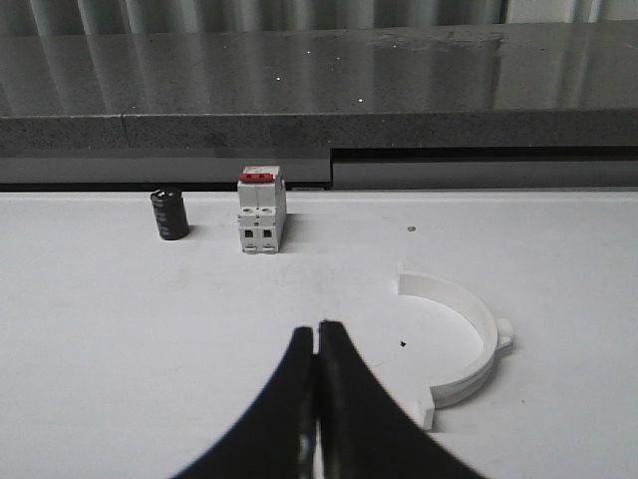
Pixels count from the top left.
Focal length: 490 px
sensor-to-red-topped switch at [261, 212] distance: 0.451 m
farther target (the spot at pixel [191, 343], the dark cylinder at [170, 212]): The dark cylinder at [170, 212]
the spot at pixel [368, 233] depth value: 0.496 m
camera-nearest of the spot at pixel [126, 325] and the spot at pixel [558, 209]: The spot at pixel [126, 325]
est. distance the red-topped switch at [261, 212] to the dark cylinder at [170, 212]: 0.097 m
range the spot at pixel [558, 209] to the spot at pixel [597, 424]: 0.281 m
